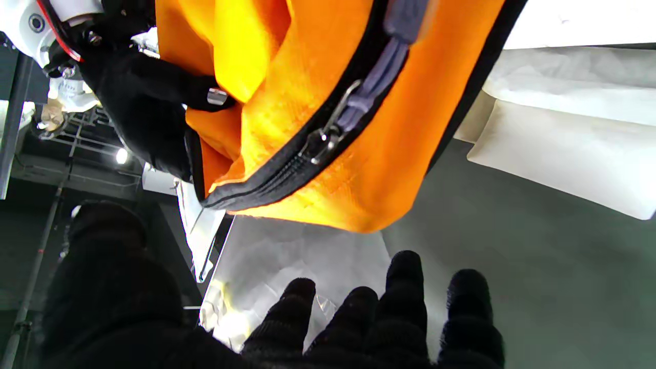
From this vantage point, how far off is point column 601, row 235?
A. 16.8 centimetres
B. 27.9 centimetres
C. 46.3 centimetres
C. 46.3 centimetres
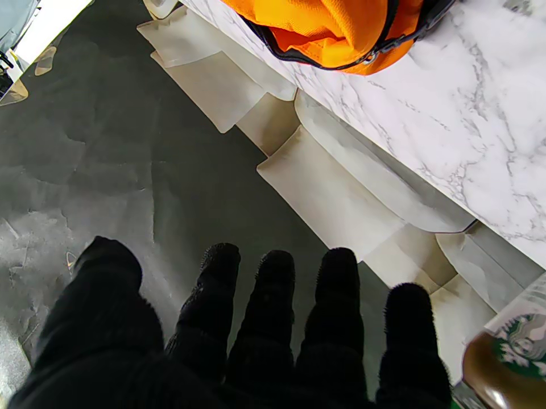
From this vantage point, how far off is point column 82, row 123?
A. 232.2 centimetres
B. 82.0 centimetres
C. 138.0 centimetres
B. 82.0 centimetres
